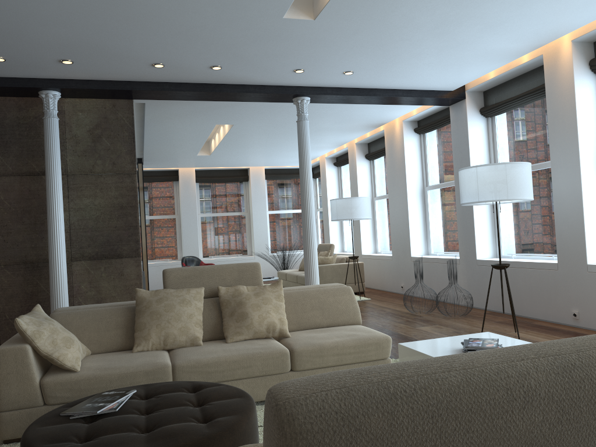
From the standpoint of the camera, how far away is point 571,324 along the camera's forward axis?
554 cm

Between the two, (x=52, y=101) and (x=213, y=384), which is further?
(x=52, y=101)

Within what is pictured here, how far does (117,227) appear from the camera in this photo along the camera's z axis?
20.1 feet

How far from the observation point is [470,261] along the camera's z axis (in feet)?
23.6

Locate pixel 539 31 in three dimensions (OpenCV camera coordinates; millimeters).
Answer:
(2352, -1875, 5032)

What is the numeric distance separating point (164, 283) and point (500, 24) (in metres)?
3.82

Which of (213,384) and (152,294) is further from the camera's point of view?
(152,294)

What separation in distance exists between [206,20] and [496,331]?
4225 millimetres

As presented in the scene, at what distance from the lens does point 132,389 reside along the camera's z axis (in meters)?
2.80

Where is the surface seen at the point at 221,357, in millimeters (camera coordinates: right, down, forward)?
(-506, 883, 3413)

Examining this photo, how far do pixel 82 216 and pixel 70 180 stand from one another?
44cm

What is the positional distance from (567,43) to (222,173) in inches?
375

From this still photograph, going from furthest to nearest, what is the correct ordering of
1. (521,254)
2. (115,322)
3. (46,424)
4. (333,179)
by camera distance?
(333,179) > (521,254) > (115,322) > (46,424)

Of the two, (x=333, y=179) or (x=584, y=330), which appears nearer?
(x=584, y=330)

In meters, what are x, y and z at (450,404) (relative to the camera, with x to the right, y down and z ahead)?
(0.21, 0.25, 0.71)

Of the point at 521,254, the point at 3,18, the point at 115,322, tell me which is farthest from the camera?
the point at 521,254

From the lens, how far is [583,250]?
5.35 meters

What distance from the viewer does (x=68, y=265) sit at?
235 inches

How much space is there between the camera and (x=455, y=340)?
14.2ft

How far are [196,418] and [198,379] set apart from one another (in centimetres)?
104

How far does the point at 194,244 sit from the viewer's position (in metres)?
13.1

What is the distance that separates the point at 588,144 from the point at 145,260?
29.1ft

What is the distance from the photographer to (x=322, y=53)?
17.4 feet
